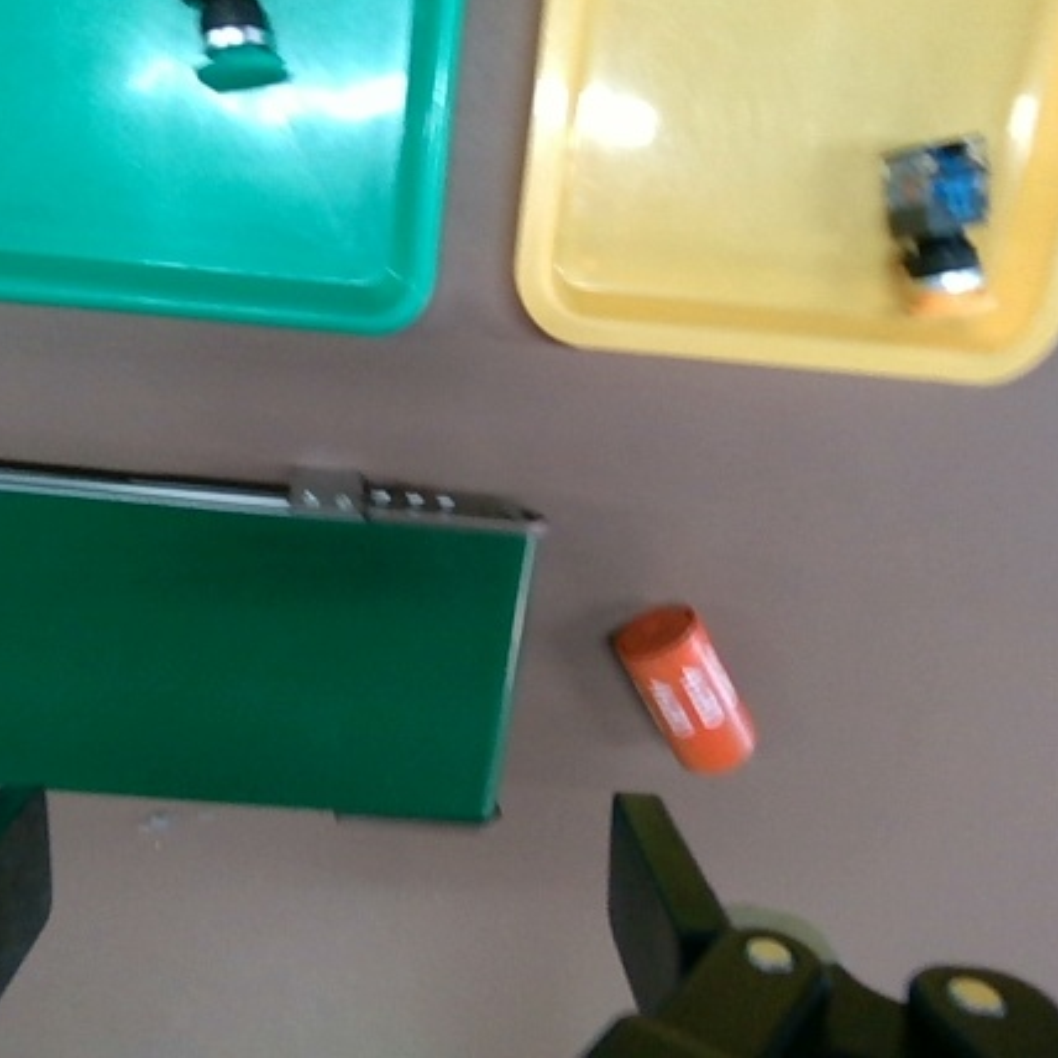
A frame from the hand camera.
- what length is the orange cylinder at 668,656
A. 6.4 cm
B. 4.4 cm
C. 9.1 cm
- C
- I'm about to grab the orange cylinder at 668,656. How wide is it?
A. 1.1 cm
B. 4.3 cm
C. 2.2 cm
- B
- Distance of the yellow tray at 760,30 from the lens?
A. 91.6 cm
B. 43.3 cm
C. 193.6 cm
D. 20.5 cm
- B
